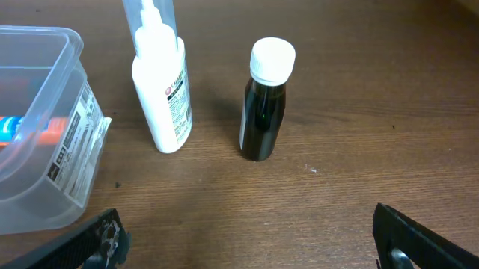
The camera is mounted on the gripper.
> Would it be wrong to deny that the white bottle located at 161,96 is to the right of the white cap located at 272,61, from the camera's perspective?
no
> Were the white bottle located at 161,96 exchanged with an item placed at the very middle of the picture, in which direction, right or left, would the white bottle located at 161,96 be carried?
right
